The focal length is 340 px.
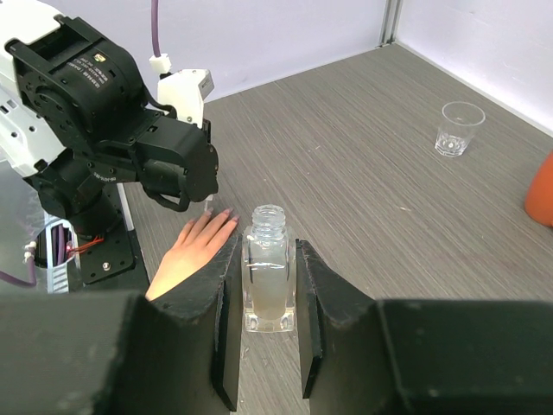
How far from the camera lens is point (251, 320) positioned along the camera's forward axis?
0.140m

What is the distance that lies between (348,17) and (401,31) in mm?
153

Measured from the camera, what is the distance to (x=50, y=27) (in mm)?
256

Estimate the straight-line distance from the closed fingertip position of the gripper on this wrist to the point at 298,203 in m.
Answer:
0.378

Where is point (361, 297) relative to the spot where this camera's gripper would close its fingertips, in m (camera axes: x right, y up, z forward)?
(0.023, -0.004, -0.067)

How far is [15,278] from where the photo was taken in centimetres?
45.5

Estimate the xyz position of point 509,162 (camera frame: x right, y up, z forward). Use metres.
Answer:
(0.383, 0.074, 0.554)

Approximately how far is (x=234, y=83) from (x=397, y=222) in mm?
507

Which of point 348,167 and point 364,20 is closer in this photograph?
point 348,167

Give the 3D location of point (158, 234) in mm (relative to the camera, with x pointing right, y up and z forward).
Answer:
(-178, -41, 503)

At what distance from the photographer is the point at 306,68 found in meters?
0.847

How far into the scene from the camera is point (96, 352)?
3.3 centimetres

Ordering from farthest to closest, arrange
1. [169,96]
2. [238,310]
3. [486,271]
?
[486,271], [169,96], [238,310]

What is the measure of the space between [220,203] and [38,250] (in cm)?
27.7

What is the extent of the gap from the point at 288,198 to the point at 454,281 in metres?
0.258

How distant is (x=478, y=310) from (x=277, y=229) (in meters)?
0.103

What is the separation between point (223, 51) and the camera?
0.721 m

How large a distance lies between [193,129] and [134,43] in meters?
0.463

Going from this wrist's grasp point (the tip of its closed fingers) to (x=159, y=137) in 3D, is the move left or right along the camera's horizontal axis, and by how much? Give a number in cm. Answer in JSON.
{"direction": "left", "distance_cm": 9.7}

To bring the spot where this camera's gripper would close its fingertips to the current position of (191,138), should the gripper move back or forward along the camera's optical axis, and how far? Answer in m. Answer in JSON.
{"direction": "forward", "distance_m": 0.139}

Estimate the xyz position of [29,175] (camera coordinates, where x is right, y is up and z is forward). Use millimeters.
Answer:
(-289, 36, 390)

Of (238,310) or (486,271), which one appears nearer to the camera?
(238,310)

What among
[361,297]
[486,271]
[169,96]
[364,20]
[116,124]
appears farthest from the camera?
[364,20]

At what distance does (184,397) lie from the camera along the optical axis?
0.202 feet

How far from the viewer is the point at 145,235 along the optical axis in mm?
504

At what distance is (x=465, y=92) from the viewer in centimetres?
68.4

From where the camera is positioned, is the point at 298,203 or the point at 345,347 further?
the point at 298,203
